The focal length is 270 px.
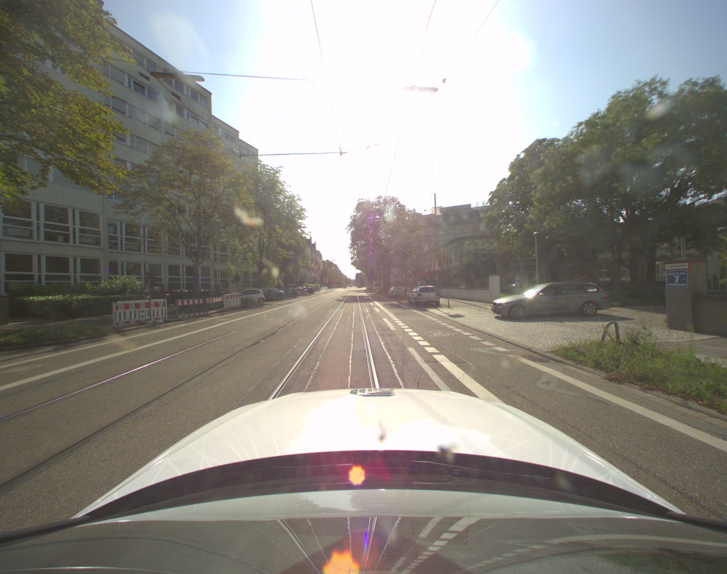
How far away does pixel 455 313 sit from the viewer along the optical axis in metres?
14.4

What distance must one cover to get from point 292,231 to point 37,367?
2929 cm

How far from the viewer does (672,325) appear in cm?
782

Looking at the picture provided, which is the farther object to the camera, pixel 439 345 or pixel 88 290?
pixel 88 290

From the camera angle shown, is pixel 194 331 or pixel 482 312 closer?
pixel 194 331

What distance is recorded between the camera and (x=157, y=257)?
28046mm

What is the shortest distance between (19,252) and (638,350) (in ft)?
107

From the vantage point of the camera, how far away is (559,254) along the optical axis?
2110 centimetres

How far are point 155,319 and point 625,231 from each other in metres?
25.8

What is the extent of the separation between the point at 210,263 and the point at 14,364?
30.2 metres

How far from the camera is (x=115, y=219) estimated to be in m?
24.9

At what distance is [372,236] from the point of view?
139 feet

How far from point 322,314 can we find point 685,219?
20.8m

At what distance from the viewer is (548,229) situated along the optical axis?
1963 centimetres

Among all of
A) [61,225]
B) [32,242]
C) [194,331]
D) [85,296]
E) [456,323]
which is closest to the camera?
[194,331]

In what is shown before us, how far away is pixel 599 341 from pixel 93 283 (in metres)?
29.4

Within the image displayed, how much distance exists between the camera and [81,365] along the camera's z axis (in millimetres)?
5549

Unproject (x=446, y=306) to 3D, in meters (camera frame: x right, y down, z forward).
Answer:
(4.98, 1.35, 17.40)

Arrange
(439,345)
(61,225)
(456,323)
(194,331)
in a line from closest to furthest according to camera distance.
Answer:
1. (439,345)
2. (194,331)
3. (456,323)
4. (61,225)

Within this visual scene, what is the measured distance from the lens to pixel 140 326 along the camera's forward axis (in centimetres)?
1055

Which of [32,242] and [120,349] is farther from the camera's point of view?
[32,242]

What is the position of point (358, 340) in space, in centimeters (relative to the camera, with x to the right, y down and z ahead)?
(-27, 147, 735)

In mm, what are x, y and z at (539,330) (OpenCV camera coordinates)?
(5508, 1420, 8788)
